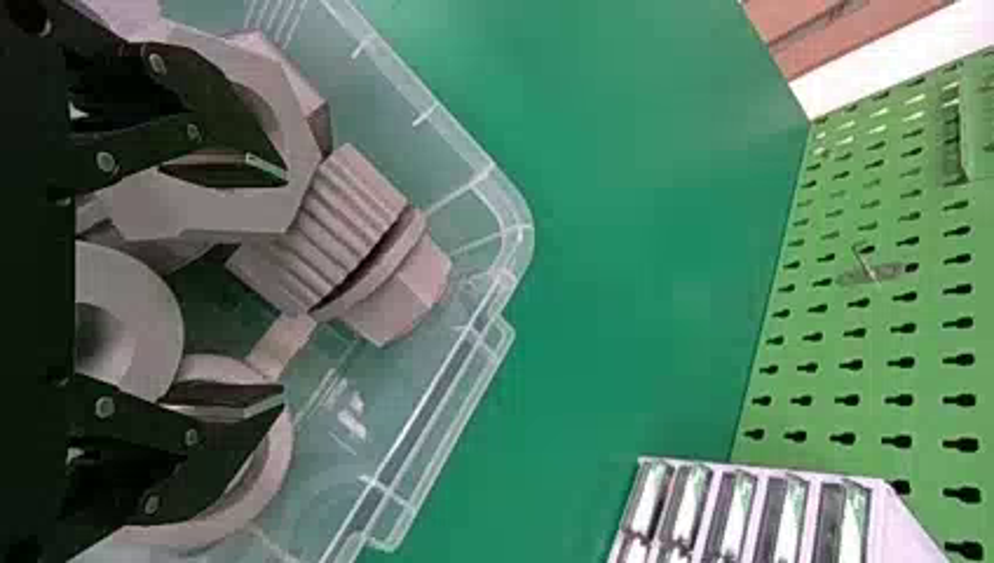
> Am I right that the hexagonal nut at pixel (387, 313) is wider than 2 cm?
Yes
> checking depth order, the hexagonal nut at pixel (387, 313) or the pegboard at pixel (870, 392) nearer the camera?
The hexagonal nut
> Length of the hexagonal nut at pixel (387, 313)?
About 7.2 cm
